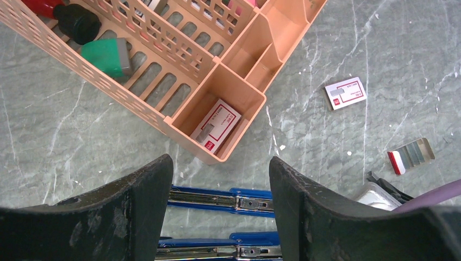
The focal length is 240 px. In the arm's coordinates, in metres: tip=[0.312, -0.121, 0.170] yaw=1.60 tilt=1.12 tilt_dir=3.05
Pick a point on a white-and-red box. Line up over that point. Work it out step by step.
White-and-red box: pixel (218, 123)
Spot straight below the gripper: (196, 172)
Gap right in the image ≈ 0.024 m
Gap up in the image ≈ 0.061 m
Image right, in the arm's axes = (cos(yaw), sin(yaw)) = (cos(1.60), sin(1.60)) = (-0.029, 1.000)
Image up, in the arm's axes = (-sin(yaw), cos(yaw)) = (-1.000, -0.029)
Move = gap right × image right + gap up × image up = 0.024 × (-0.029, 1.000) + 0.061 × (-1.000, -0.029) = (-0.062, 0.022) m
Goal = tip + move = (0.312, -0.121) + (-0.062, 0.022) = (0.250, -0.099) m
Length of the move = √((-0.062)² + 0.022²) = 0.066 m
Lined up to begin with (within 0.02 m)? 0.066 ≥ 0.02, so no
